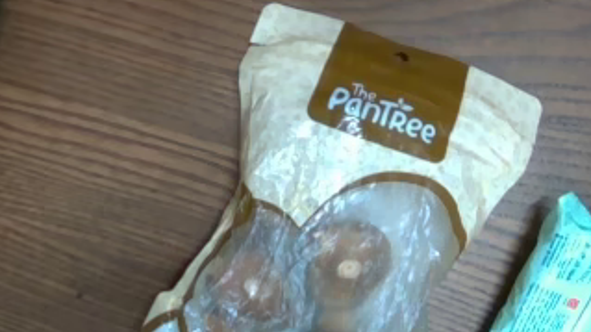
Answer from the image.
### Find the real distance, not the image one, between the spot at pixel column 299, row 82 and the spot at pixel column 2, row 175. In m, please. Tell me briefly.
About 0.165 m.

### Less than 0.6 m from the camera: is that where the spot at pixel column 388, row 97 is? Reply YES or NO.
YES

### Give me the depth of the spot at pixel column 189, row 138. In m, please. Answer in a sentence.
I'd estimate 0.320 m.

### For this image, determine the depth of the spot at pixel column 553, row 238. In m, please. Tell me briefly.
Somewhere near 0.286 m.

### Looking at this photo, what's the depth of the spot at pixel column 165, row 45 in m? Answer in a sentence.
It's roughly 0.327 m from the lens.

